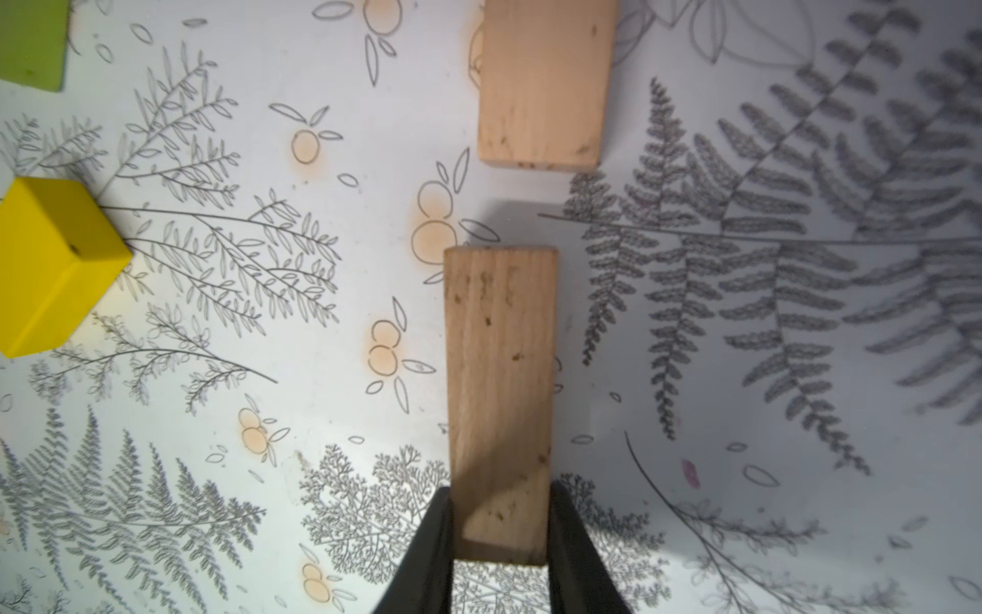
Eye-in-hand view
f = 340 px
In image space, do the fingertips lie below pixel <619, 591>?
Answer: no
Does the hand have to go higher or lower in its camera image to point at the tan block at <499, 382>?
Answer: up
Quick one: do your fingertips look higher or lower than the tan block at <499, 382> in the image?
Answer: lower
